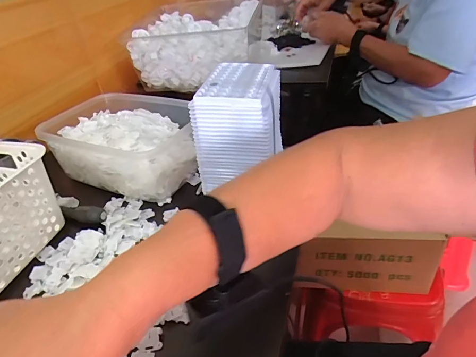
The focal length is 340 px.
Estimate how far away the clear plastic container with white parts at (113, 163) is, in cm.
54.8
